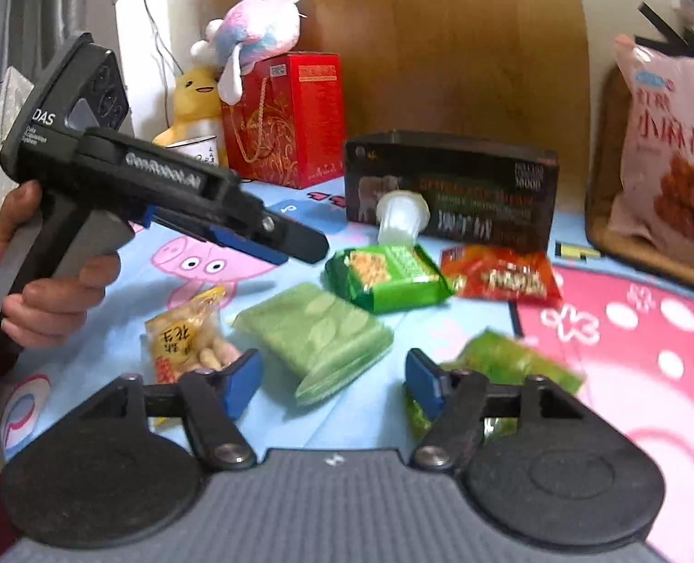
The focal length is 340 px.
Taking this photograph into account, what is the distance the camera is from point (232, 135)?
531 mm

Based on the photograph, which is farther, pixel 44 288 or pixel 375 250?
pixel 375 250

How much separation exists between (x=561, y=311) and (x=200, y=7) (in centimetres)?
88.3

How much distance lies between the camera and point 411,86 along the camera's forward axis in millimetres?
431

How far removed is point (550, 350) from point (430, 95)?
1.293ft

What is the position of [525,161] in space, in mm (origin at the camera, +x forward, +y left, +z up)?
(232, -142, 94)

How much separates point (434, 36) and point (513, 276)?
0.356 metres

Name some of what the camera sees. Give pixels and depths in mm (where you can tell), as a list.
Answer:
- blue cartoon-print cloth [377,420]: 152 mm
- pale green leaf-printed packet [313,338]: 152 mm
- crinkly green wrapper [514,365]
- red foil sachet [505,274]: 227 mm
- white plastic jelly cup [402,217]: 275 mm
- dark rectangular cardboard box [450,183]: 276 mm

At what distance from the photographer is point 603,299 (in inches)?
8.09

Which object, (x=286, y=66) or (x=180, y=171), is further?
(x=286, y=66)

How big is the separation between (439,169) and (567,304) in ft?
0.504

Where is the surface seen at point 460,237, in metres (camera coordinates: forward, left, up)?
(0.293, -0.102, 0.039)

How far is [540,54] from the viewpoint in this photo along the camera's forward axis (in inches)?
11.77

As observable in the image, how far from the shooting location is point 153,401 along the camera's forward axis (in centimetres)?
7.9

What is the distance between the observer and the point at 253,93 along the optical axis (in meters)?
0.450

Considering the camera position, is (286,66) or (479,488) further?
(286,66)

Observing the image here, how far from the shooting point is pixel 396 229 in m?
0.268

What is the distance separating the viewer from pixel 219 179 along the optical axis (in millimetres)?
119
